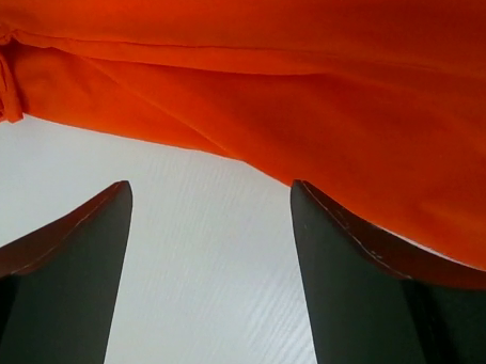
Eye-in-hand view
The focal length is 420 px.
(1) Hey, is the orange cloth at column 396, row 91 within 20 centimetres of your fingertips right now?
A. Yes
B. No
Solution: A
